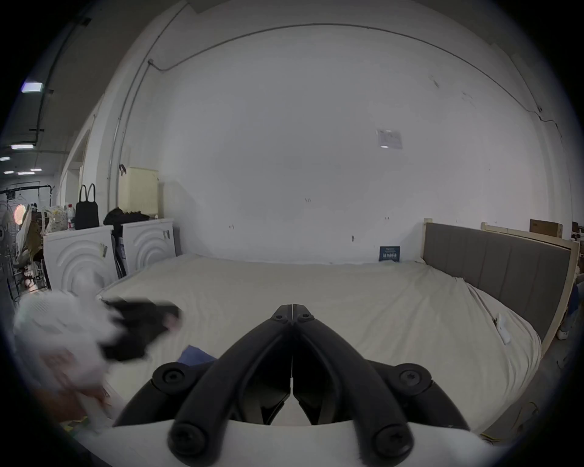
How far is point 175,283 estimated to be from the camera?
30.74 inches

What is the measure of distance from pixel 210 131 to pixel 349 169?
131.5 cm

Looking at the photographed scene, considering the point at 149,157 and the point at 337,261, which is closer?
the point at 337,261

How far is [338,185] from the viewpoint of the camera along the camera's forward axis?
1.225 metres

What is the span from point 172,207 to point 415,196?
7.372 feet

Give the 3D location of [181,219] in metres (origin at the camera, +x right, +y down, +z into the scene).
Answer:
(-1.100, -0.139, 1.500)

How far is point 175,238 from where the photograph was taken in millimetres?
1539

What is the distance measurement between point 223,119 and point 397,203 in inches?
65.93

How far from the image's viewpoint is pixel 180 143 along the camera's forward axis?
1.414 meters

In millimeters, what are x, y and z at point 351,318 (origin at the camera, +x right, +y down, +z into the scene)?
(211, 297, 541)

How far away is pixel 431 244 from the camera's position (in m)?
0.972

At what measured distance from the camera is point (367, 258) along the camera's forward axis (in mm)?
1250

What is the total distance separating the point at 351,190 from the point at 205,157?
1312 mm

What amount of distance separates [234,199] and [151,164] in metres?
1.344

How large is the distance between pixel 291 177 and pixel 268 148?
0.316 meters

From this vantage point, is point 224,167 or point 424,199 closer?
point 424,199

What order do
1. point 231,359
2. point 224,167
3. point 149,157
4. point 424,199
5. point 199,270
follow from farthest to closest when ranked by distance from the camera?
point 149,157 → point 224,167 → point 424,199 → point 199,270 → point 231,359

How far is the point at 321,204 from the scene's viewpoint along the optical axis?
126.3 cm

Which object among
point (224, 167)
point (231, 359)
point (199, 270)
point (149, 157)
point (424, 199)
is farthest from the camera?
point (149, 157)

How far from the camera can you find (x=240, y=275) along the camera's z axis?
97.3cm

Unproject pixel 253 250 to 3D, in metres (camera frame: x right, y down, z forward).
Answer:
(-0.316, 0.138, 1.395)

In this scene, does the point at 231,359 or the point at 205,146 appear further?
the point at 205,146

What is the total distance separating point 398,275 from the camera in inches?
33.87
